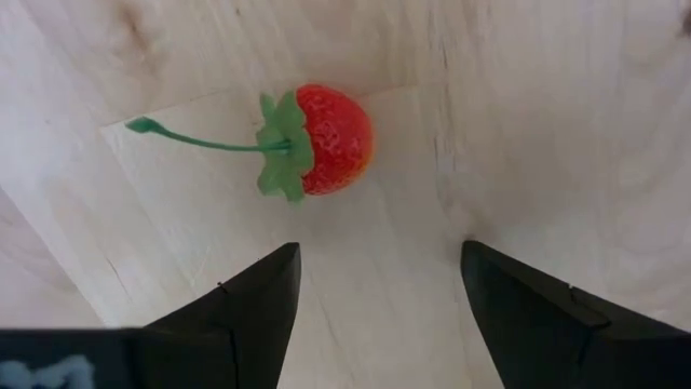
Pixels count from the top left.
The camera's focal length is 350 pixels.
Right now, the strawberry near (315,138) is 4.4 cm from the gripper tips.
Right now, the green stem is 8.2 cm from the gripper tips.
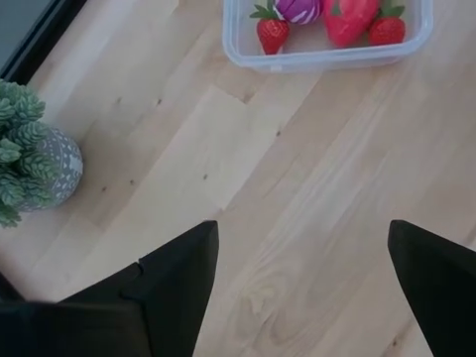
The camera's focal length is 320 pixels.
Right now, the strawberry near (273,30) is 25.1 cm from the gripper tips.
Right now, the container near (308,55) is 20.3 cm from the gripper tips.
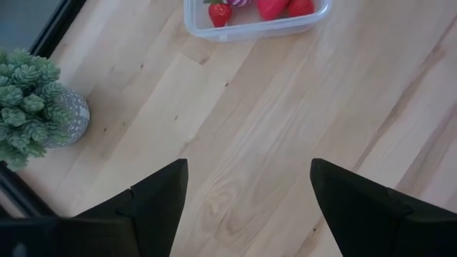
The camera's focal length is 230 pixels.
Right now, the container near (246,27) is 21.4 cm from the gripper tips.
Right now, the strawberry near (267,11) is 25.1 cm from the gripper tips.
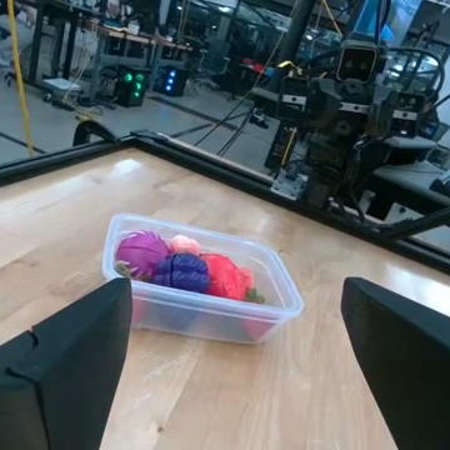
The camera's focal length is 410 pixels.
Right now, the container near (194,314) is 22.6 cm from the gripper tips.
